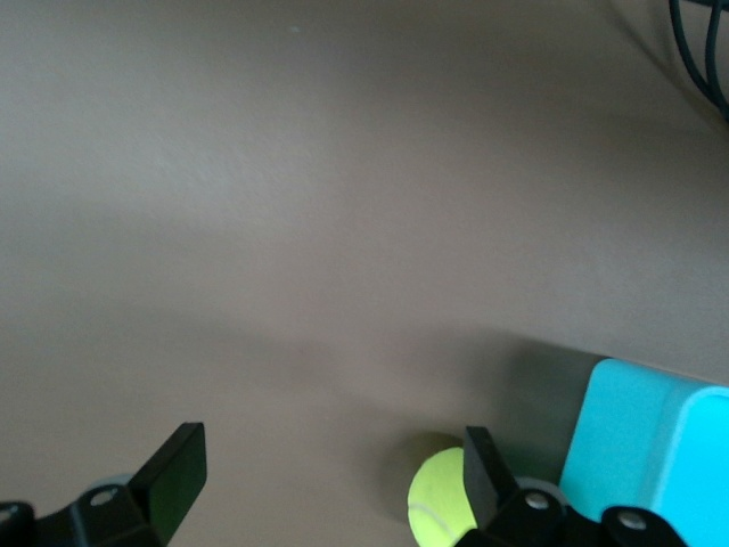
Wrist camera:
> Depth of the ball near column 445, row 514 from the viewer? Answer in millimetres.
242 mm
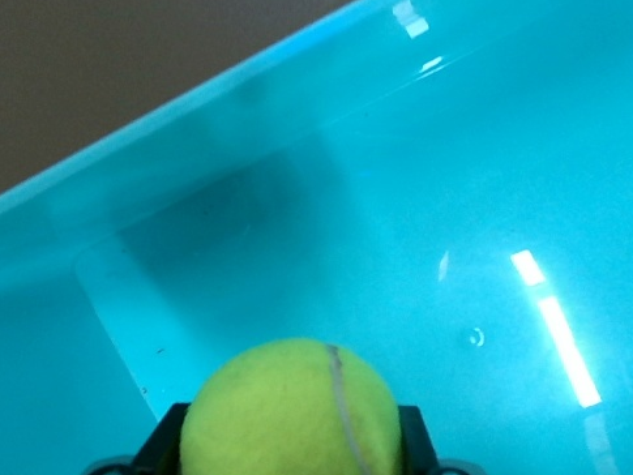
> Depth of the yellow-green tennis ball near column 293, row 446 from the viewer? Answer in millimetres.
115 mm
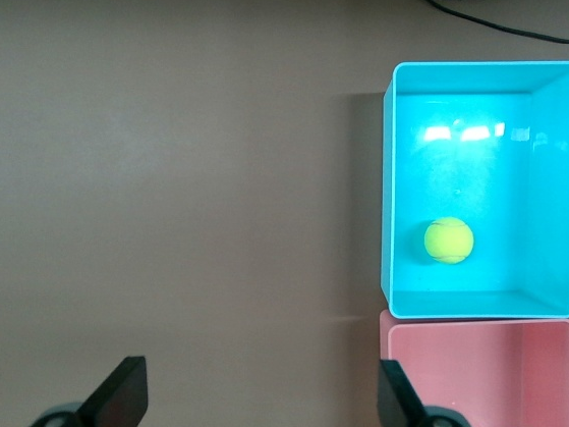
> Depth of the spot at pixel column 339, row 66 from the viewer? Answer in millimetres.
585 mm
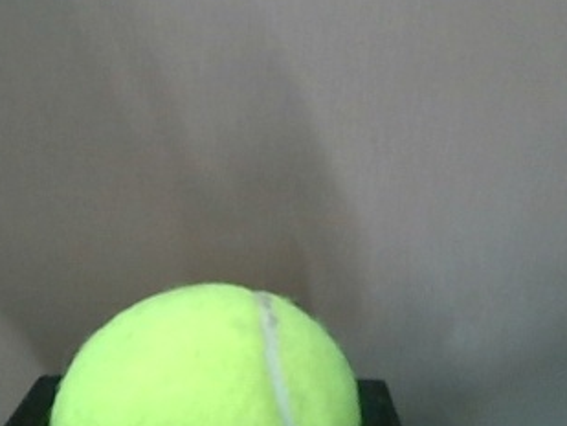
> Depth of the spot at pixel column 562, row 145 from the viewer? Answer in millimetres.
173 mm
